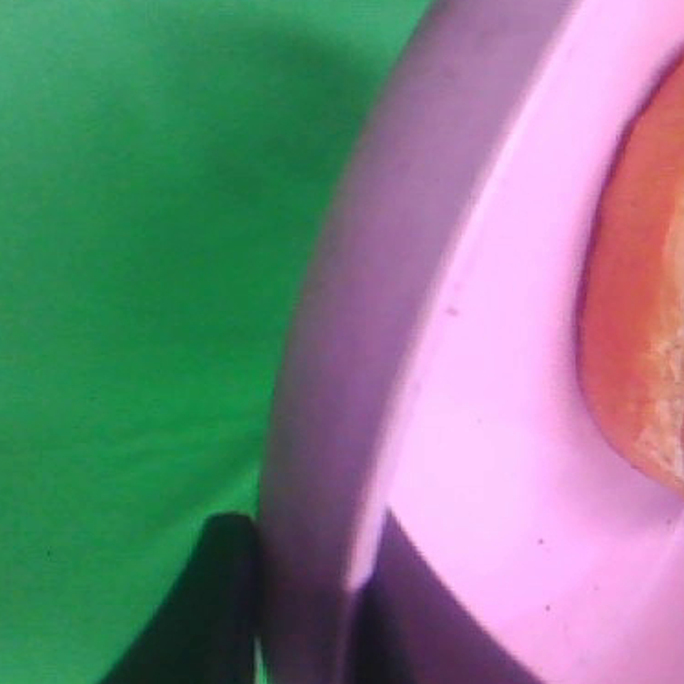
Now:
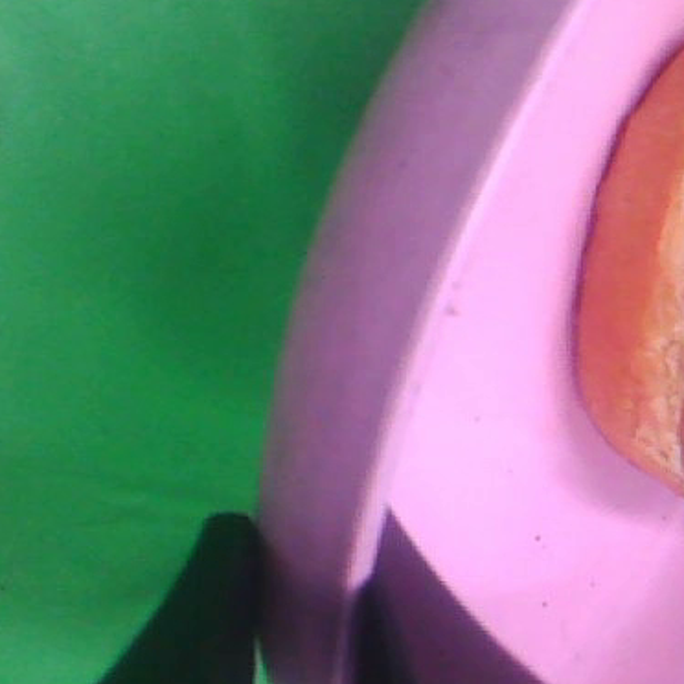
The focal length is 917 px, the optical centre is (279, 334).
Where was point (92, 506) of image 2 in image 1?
[104, 463]
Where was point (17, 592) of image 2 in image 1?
[63, 553]
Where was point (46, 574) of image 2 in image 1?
[83, 530]
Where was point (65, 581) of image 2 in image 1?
[102, 531]
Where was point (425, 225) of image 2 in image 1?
moved
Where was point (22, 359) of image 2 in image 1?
out of view
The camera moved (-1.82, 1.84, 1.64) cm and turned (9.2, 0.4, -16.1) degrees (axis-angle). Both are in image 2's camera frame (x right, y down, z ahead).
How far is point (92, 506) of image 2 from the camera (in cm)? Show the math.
Match in image 1: (104, 463)
Lens distortion: small
Without the rotation = (104, 463) rotated by (-9.2, -0.4, 16.1) degrees = (41, 559)
Parallax in y = 559 - 506 = 53 px
Pixels from centre = 559 - 334 = 225 px
Depth = (focal length · move down - pixels from centre · move ahead) / parallax = (917 · 1.84 - 225 · 1.64) / 53 = (1687.28 - 369) / 53 = 1318.28 / 53 = 24.9 cm
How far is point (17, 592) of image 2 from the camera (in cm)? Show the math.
Match in image 1: (63, 553)
Lens distortion: small
Without the rotation = (63, 553) rotated by (-9.2, -0.4, 16.1) degrees = (-30, 640)
Parallax in y = 640 - 592 = 48 px
Pixels from centre = 640 - 334 = 306 px
Depth = (focal length · move down - pixels from centre · move ahead) / parallax = (917 · 1.84 - 306 · 1.64) / 48 = (1687.28 - 501.84) / 48 = 1185.44 / 48 = 24.7 cm
